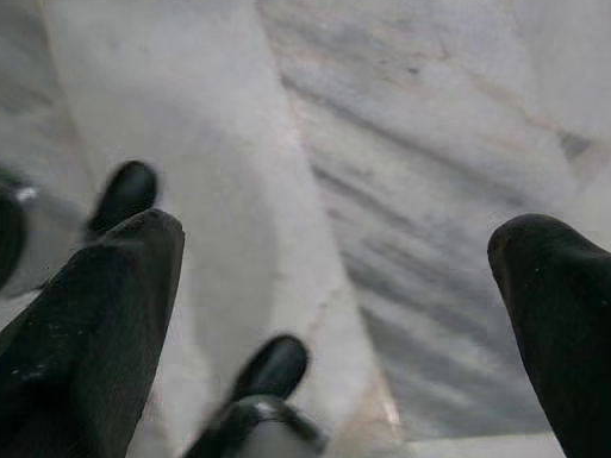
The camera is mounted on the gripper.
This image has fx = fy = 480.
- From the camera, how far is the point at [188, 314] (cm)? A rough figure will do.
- 63 cm.
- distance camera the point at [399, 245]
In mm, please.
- 633 mm.
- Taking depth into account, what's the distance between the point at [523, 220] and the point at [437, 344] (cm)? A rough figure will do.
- 56 cm.
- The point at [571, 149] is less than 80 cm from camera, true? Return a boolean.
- True
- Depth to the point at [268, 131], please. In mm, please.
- 641 mm.
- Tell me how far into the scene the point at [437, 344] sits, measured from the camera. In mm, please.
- 626 mm.
